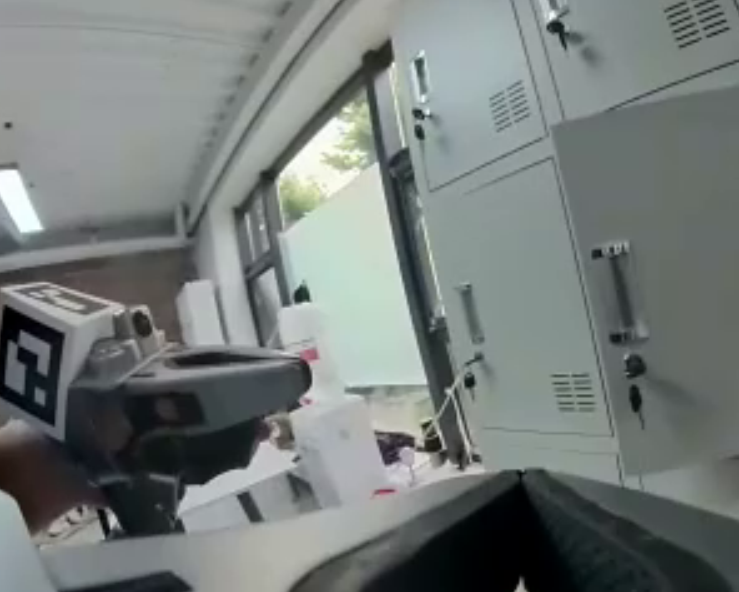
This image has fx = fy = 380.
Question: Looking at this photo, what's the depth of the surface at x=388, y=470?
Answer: Roughly 1.935 m

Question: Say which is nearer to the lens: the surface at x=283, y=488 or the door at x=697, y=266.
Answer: The door at x=697, y=266

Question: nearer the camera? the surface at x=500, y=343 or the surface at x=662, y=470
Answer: The surface at x=662, y=470

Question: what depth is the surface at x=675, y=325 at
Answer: Roughly 0.296 m

